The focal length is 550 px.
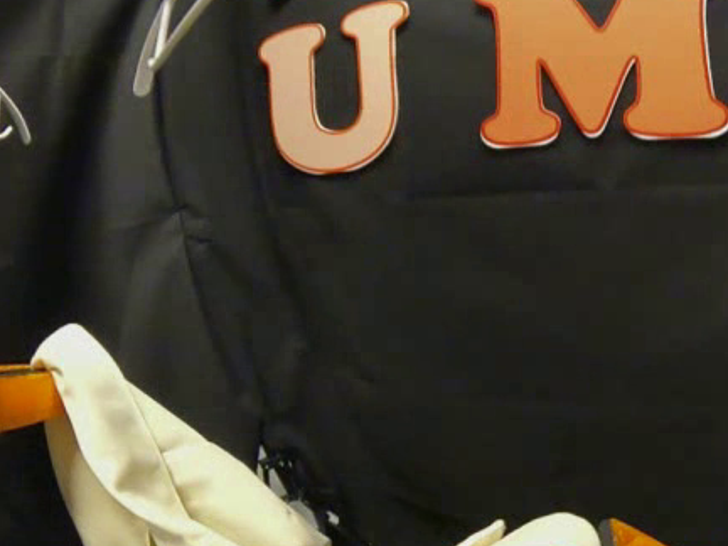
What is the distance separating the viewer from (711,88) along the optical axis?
596 mm

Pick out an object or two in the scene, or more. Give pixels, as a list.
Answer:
- cloth (171, 529)

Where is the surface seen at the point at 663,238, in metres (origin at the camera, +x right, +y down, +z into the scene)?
(0.420, -0.058, 0.676)

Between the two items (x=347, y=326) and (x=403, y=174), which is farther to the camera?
(x=347, y=326)

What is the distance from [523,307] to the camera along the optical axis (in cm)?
80.8

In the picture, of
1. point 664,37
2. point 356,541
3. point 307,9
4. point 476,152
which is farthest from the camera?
point 356,541

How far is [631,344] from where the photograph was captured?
72.8cm

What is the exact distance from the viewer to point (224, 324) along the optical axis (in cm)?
112.0

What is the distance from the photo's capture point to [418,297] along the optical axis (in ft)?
2.97

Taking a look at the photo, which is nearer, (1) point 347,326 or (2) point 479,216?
(2) point 479,216

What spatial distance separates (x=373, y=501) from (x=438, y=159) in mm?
819

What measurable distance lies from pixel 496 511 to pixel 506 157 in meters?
0.74

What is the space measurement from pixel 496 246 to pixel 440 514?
64.2 centimetres

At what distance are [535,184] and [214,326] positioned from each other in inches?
28.50

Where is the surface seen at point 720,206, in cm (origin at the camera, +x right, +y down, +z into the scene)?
(48.9, -11.0, 62.4)

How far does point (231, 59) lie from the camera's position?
1075 mm

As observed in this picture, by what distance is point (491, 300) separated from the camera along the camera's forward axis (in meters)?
0.83

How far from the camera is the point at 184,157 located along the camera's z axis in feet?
3.71
